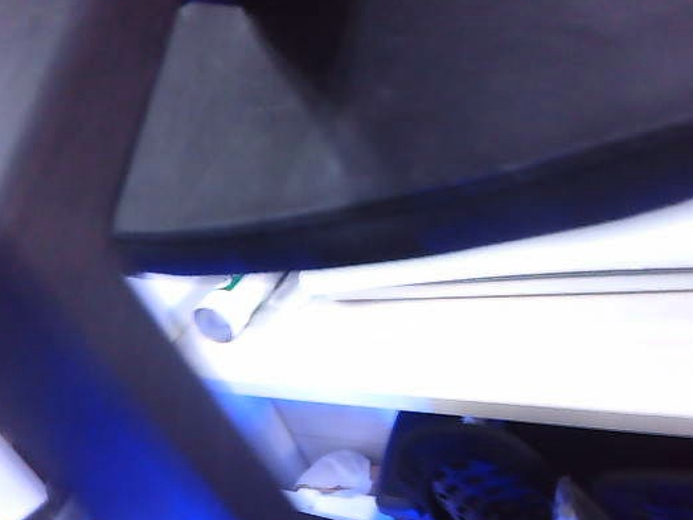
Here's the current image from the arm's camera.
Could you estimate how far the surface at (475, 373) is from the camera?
26.7 inches.
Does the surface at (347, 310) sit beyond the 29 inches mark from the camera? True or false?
True.
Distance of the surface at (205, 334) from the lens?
39.7 inches.
